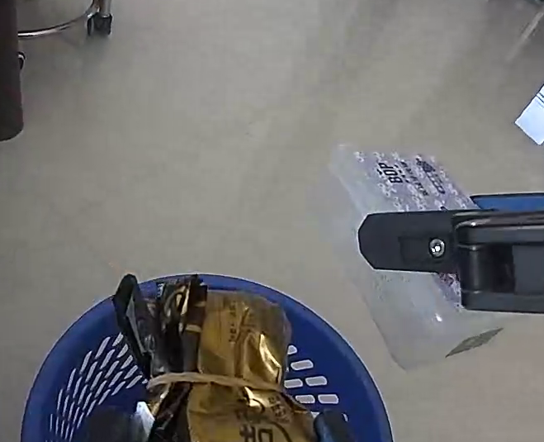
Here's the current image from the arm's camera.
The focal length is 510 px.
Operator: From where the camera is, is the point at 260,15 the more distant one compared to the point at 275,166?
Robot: Yes
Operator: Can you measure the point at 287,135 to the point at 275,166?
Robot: ~9.7 cm
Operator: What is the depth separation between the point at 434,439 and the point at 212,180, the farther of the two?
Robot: 13.5 cm more distance.
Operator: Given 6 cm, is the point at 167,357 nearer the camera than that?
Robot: No
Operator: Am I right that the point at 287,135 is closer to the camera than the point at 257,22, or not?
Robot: Yes
